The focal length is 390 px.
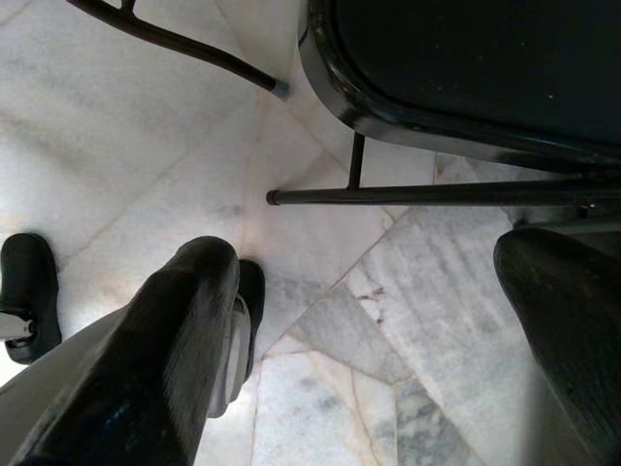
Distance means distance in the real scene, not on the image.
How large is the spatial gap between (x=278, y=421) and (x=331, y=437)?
3.62 inches

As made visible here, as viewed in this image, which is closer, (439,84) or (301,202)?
(439,84)

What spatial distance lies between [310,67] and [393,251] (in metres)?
0.473

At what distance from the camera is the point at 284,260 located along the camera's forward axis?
2.090ft

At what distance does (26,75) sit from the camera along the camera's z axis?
58.9cm

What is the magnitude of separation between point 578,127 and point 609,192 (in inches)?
2.56

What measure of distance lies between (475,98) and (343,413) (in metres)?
0.579

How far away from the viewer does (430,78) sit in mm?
211

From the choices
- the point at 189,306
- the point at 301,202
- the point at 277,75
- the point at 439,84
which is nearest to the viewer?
the point at 189,306

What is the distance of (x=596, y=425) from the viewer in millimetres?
72

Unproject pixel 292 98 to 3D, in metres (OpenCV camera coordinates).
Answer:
(-0.029, -0.208, 0.630)

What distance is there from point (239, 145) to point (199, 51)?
155mm

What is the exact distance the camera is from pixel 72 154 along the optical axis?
59.9cm

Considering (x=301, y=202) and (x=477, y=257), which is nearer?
(x=301, y=202)

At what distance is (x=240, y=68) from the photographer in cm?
54.6

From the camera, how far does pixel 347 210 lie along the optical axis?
2.121 feet

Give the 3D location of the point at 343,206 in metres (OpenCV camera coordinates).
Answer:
(0.053, -0.036, 0.645)

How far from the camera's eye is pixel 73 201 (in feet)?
1.971

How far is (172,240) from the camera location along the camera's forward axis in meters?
0.617

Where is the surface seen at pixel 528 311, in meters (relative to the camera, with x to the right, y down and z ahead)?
(0.050, 0.019, 0.089)

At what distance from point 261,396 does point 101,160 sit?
0.450 meters

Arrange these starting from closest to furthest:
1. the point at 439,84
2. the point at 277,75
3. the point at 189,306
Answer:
the point at 189,306 → the point at 439,84 → the point at 277,75

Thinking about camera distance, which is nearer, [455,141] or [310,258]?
[455,141]
